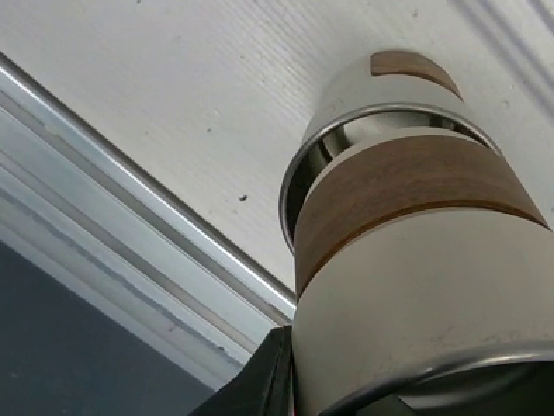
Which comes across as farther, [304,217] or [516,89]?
[516,89]

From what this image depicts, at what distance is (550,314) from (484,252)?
0.016 m

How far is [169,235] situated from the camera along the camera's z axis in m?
0.298

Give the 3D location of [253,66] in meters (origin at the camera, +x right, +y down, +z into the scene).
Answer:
(-0.010, -0.063, 0.249)

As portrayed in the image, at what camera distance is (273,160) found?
27.3 cm

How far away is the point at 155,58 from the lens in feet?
0.827

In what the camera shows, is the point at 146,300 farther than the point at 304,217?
Yes

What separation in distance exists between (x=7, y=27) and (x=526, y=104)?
233mm

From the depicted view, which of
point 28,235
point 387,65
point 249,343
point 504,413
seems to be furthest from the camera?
point 249,343

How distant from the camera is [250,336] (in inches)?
13.06

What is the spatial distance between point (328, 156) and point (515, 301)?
0.080m

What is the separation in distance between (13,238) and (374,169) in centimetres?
24.8

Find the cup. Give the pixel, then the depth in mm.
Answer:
(454, 263), 96 mm

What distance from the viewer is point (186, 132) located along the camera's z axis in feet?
0.887

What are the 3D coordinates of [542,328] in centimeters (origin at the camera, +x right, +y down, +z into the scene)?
(4.1, 1.9, 8.3)

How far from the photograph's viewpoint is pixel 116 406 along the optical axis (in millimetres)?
388

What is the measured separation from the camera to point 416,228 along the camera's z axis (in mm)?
106

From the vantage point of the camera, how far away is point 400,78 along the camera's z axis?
199 millimetres
